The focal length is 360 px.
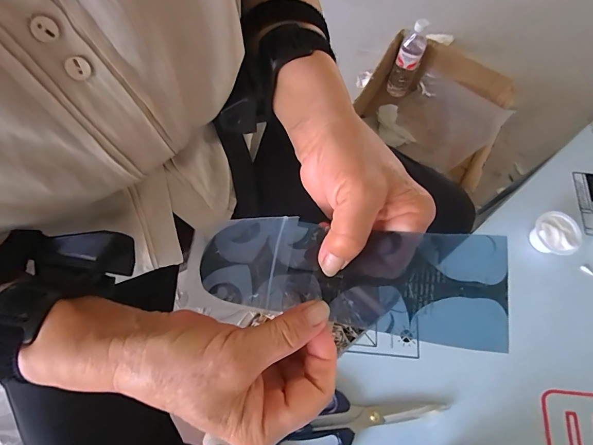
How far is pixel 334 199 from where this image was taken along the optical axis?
8.35 inches

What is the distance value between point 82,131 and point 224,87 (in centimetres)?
9.3

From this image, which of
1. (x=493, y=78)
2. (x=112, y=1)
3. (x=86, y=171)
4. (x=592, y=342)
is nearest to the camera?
(x=112, y=1)

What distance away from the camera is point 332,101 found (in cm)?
23.8

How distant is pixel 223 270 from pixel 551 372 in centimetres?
39.6

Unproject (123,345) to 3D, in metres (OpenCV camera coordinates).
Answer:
(-0.090, 0.064, 0.186)

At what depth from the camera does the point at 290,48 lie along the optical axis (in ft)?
0.85

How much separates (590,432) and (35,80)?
58.0cm

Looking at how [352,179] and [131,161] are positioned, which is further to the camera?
[131,161]

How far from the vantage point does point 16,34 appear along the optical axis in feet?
0.55

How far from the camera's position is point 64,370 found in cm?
18.8

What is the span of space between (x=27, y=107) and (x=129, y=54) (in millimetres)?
58

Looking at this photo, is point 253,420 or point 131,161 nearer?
point 253,420

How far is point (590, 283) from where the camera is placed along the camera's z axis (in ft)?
1.45

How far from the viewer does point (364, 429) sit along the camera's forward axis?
1.239ft

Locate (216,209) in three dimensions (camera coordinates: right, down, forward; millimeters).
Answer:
(-82, -13, 367)

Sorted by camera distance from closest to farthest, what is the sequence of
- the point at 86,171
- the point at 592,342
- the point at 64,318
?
the point at 64,318 → the point at 86,171 → the point at 592,342

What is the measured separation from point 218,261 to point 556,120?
121.5cm

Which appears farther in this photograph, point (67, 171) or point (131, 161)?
point (131, 161)

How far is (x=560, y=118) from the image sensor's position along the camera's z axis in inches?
42.13

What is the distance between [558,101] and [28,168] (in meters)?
1.38

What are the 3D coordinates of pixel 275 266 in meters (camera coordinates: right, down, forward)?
(-0.014, 0.028, 0.234)

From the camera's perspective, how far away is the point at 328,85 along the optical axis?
0.25 m
